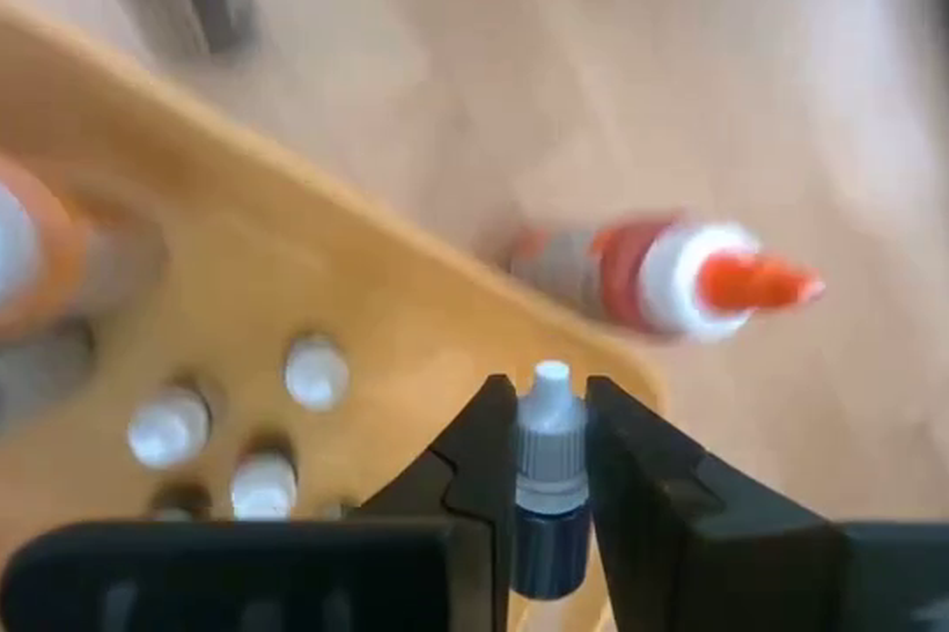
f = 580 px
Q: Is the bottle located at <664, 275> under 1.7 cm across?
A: No
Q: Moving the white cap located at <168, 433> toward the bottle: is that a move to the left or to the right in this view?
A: Right
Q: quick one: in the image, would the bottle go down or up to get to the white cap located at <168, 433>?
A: Down
